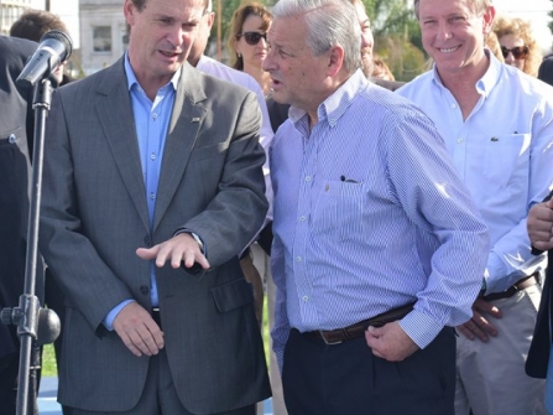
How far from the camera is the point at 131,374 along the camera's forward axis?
4188 mm

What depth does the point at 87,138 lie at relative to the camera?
14.1 feet

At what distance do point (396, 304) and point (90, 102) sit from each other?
1273 mm

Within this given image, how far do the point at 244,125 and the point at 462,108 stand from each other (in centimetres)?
102

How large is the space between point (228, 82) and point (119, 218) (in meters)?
0.67

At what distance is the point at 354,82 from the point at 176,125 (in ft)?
2.08

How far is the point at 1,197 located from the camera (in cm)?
517

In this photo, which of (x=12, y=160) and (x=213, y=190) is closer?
(x=213, y=190)

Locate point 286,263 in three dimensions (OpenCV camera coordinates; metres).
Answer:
(0.03, 0.20, 4.36)

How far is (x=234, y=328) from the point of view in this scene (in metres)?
4.34

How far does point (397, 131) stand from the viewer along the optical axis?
412 centimetres

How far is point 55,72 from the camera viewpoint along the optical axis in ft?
13.2

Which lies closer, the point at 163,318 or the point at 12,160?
the point at 163,318

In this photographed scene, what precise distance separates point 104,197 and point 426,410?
4.27 ft

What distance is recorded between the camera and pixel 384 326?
4050 millimetres

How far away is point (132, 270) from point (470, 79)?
1.64 metres

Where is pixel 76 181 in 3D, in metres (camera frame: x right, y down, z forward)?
(-0.70, -0.09, 4.32)

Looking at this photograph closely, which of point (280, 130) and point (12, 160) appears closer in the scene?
point (280, 130)

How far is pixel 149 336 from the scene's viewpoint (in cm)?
409

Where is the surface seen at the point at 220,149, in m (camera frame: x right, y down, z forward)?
(-0.19, -0.20, 4.31)

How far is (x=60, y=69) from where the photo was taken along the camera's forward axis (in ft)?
13.6
